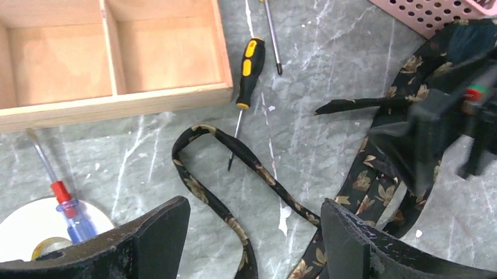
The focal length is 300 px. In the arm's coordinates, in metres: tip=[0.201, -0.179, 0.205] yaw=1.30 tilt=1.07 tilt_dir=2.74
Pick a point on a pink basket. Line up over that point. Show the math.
Pink basket: pixel (425, 14)
Spot straight below the gripper: (224, 211)
Gap right in the image ≈ 0.247 m
Gap up in the image ≈ 0.254 m
Image right, in the arm's axes = (cos(yaw), sin(yaw)) = (cos(1.30), sin(1.30)) = (0.267, 0.964)
Image up, in the arm's axes = (-sin(yaw), cos(yaw)) = (-0.964, 0.267)
Move = gap right × image right + gap up × image up = 0.247 × (0.267, 0.964) + 0.254 × (-0.964, 0.267) = (-0.179, 0.306) m
Goal = tip + move = (0.201, -0.179) + (-0.179, 0.306) = (0.022, 0.127) m
Length of the move = √((-0.179)² + 0.306²) = 0.355 m
Lined up before moving (within 0.02 m)? 0.355 ≥ 0.02, so no
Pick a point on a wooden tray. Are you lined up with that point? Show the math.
Wooden tray: pixel (82, 60)
Spot straight below the gripper: (224, 211)
Gap right in the image ≈ -0.159 m
Gap up in the image ≈ 0.162 m
Image right, in the arm's axes = (cos(yaw), sin(yaw)) = (cos(1.30), sin(1.30)) = (0.267, 0.964)
Image up, in the arm's axes = (-sin(yaw), cos(yaw)) = (-0.964, 0.267)
Move = gap right × image right + gap up × image up = -0.159 × (0.267, 0.964) + 0.162 × (-0.964, 0.267) = (-0.199, -0.110) m
Goal = tip + move = (0.201, -0.179) + (-0.199, -0.110) = (0.002, -0.289) m
Length of the move = √((-0.199)² + (-0.110)²) = 0.227 m
Lined up (within 0.02 m)? 0.227 ≥ 0.02, so no
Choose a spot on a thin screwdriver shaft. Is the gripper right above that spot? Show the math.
Thin screwdriver shaft: pixel (274, 36)
Spot straight below the gripper: (224, 211)
Gap right in the image ≈ 0.056 m
Gap up in the image ≈ 0.217 m
Image right, in the arm's axes = (cos(yaw), sin(yaw)) = (cos(1.30), sin(1.30)) = (0.267, 0.964)
Image up, in the arm's axes = (-sin(yaw), cos(yaw)) = (-0.964, 0.267)
Move = gap right × image right + gap up × image up = 0.056 × (0.267, 0.964) + 0.217 × (-0.964, 0.267) = (-0.194, 0.112) m
Goal = tip + move = (0.201, -0.179) + (-0.194, 0.112) = (0.007, -0.067) m
Length of the move = √((-0.194)² + 0.112²) = 0.224 m
Lined up (within 0.02 m)? 0.224 ≥ 0.02, so no
